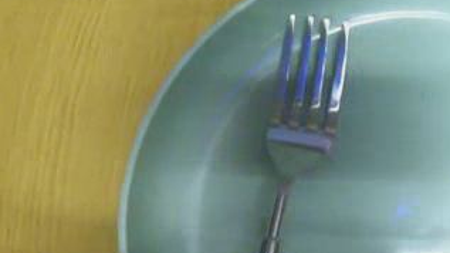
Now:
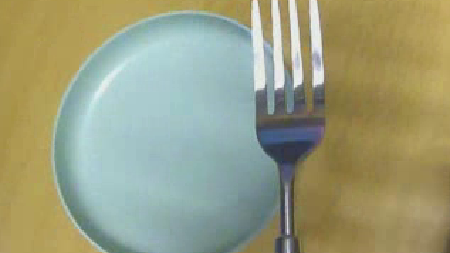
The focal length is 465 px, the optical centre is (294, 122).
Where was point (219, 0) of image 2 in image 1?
out of view
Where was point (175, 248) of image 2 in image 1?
out of view
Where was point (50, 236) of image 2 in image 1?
out of view
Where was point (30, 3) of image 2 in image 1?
out of view
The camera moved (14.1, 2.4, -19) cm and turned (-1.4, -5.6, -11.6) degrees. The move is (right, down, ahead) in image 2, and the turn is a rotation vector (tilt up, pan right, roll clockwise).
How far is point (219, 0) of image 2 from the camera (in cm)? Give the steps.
In image 1: out of view, so can't triangulate
Depth ≈ 37.8 cm
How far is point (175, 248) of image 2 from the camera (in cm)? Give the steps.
In image 1: out of view, so can't triangulate
Depth ≈ 32.2 cm
